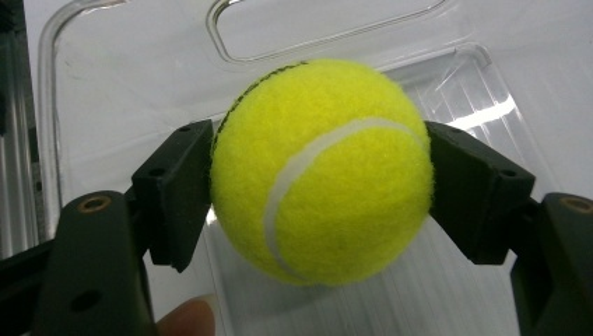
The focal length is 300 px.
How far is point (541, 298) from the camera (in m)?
0.066
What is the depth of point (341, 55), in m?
0.147
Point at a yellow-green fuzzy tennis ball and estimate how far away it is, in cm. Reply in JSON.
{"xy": [322, 171], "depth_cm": 7.4}
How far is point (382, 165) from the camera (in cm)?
7.7
